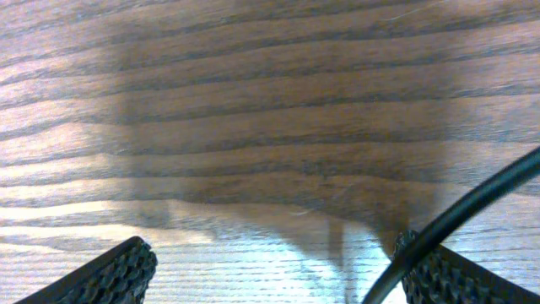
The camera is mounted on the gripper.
camera range to pixel x=48, y=202 - 12 cm.
lens-to-pixel x=49, y=241 distance - 12 cm.
camera range to pixel x=87, y=165 - 11 cm.
depth to pixel x=116, y=130 - 11 cm.
camera depth of pixel x=212, y=252 - 11 cm.
